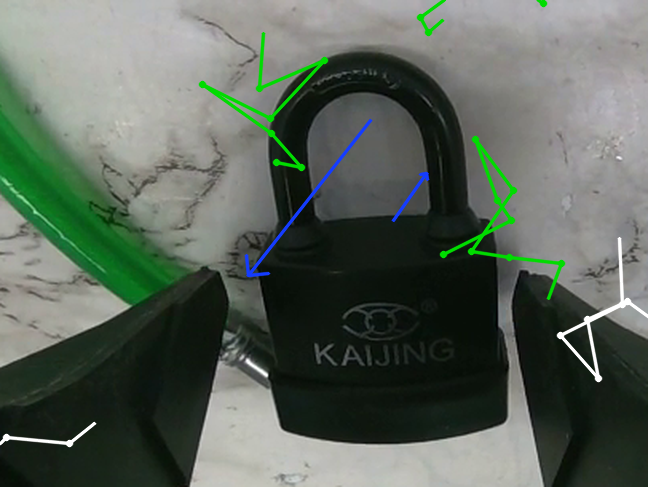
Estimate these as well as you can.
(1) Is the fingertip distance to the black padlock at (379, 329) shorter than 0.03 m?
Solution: yes
